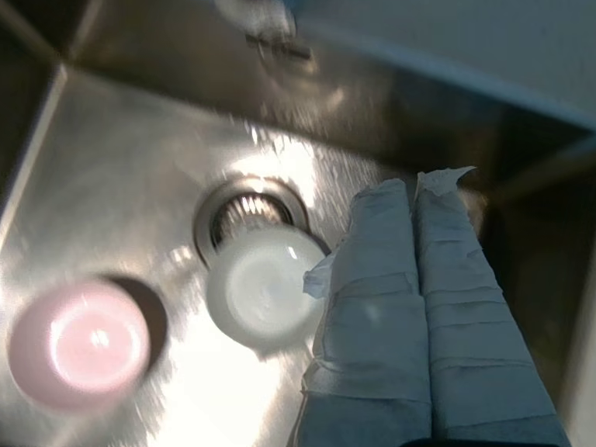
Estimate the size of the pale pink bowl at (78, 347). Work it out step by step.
Actual span ≈ 12.5 cm
Opposite edges: (50, 291), (107, 404)
Apparent span = √((107 − 50)² + (404 − 291)²) = 127 px
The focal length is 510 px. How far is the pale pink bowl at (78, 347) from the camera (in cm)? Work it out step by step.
Depth = focal length × actual span / apparent span = 510 × 12.5 / 127 = 50.2 cm
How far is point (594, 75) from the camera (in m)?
0.346
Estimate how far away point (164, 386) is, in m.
0.500
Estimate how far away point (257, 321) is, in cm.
50.9
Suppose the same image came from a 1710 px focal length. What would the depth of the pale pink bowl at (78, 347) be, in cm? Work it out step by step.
Depth = focal length × actual span / apparent span = 1710 × 12.5 / 127 = 168.3 cm
